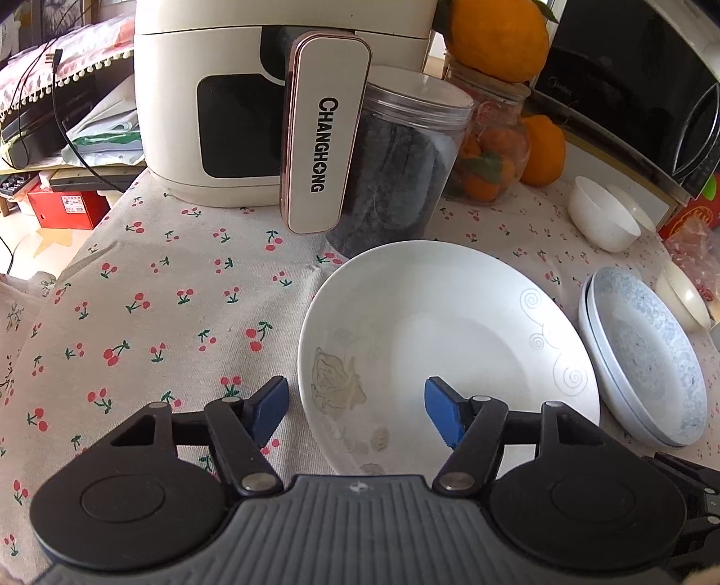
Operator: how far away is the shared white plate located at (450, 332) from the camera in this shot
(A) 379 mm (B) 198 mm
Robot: B
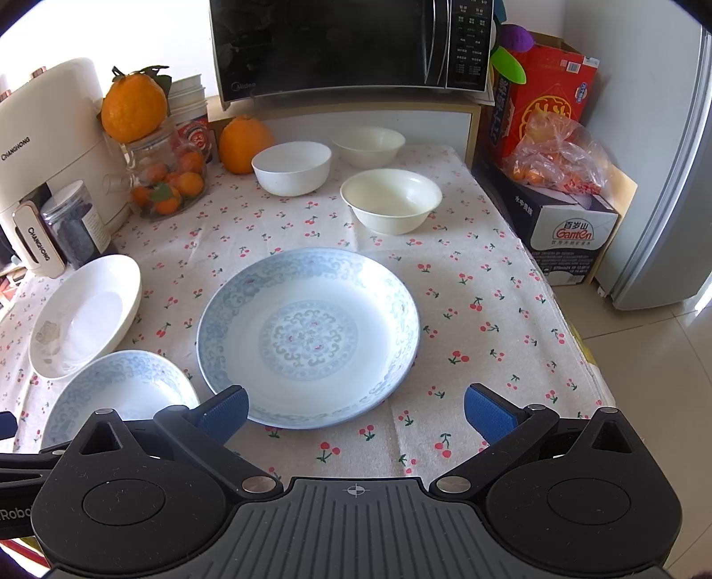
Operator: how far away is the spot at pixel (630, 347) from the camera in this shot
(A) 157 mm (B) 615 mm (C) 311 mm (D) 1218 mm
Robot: B
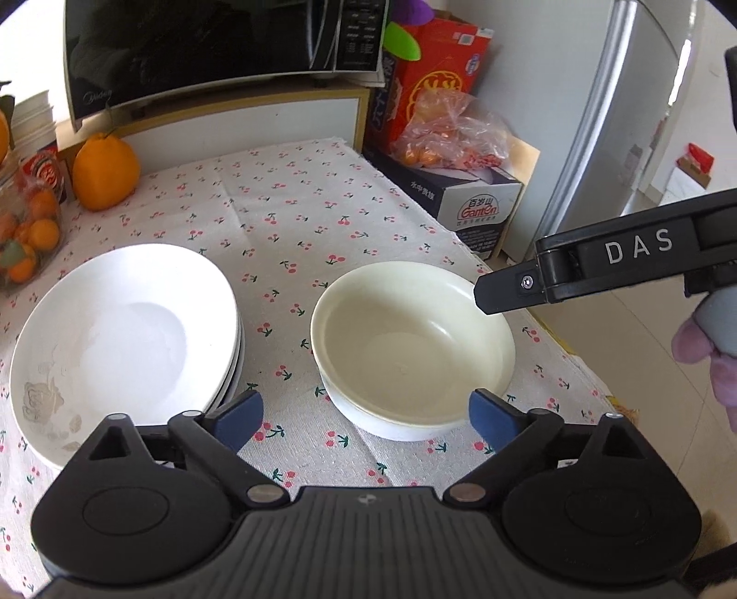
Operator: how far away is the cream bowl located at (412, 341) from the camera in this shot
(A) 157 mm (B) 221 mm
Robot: B
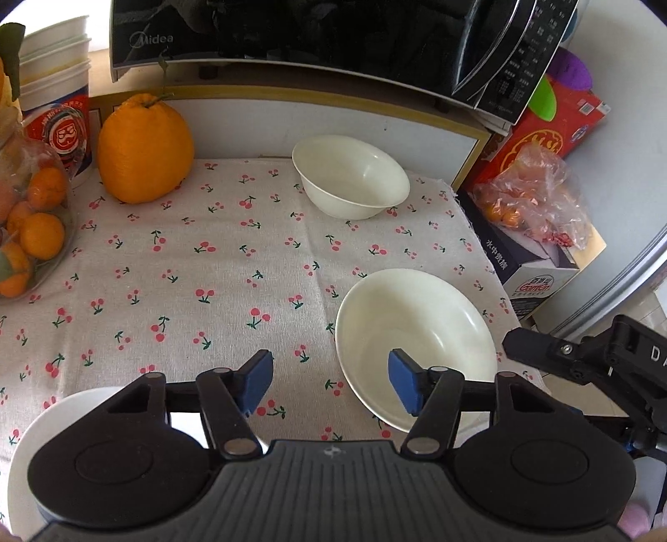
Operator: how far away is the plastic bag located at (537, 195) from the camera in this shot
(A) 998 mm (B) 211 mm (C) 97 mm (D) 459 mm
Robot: D
